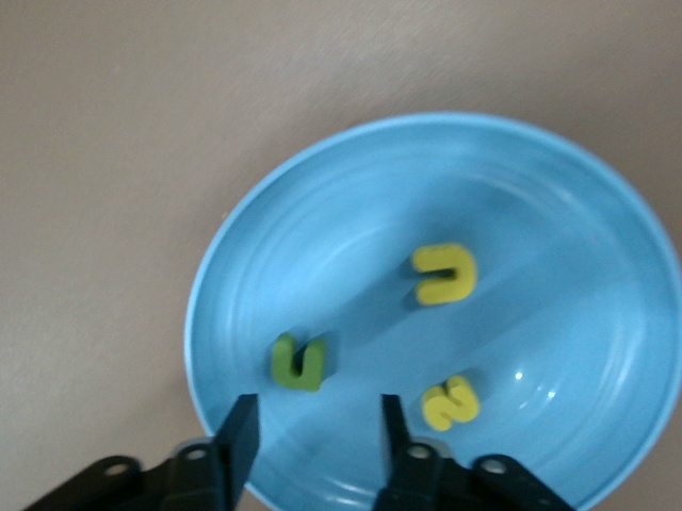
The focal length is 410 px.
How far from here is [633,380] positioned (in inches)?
6.60

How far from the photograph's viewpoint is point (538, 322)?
0.569 ft

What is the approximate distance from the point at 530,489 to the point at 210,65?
17.3cm

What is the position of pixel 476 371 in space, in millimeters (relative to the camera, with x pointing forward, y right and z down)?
(182, 58, 49)

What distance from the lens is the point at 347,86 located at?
0.521 ft

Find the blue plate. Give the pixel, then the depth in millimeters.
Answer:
[320, 213], 165 millimeters

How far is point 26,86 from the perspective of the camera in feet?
0.539

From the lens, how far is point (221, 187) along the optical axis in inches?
6.78

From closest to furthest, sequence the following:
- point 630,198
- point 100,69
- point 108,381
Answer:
1. point 630,198
2. point 100,69
3. point 108,381

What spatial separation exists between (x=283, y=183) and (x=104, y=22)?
0.093 metres

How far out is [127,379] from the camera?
0.201 m

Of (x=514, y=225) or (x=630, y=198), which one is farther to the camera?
(x=514, y=225)

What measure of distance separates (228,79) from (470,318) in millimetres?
138

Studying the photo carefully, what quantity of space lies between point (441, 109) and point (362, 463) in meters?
0.162

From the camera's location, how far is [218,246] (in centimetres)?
15.7

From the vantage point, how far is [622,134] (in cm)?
15.9

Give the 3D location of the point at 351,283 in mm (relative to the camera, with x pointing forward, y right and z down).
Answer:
(176, 3, 10)

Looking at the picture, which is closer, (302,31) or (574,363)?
(302,31)
